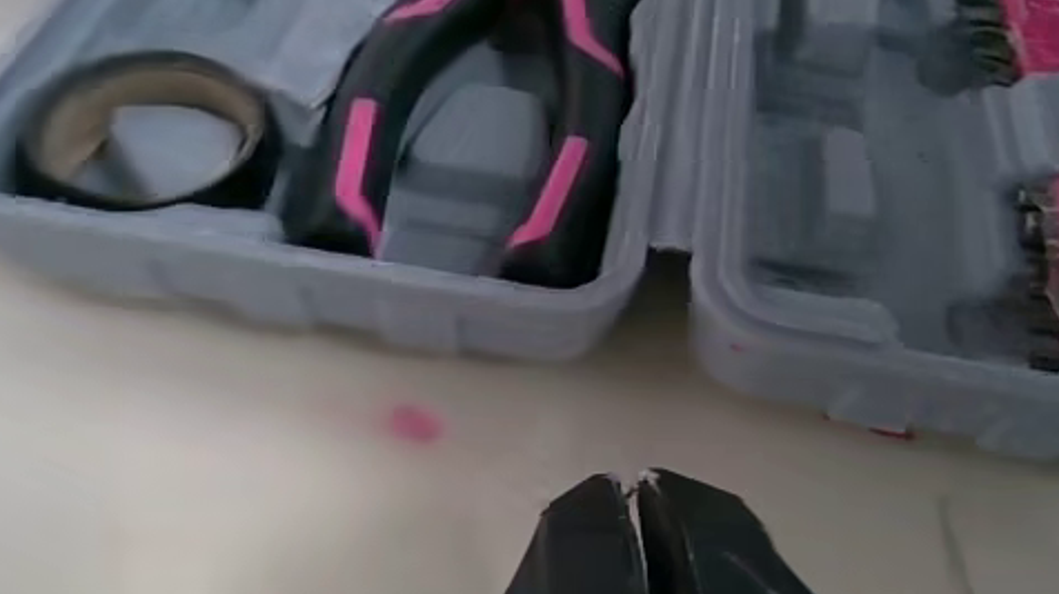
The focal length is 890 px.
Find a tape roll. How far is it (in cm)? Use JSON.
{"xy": [67, 130], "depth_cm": 14.8}
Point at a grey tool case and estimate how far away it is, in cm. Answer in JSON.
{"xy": [808, 147], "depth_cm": 16.8}
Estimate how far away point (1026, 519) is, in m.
0.14
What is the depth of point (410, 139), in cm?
16.4
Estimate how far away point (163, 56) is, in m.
0.16
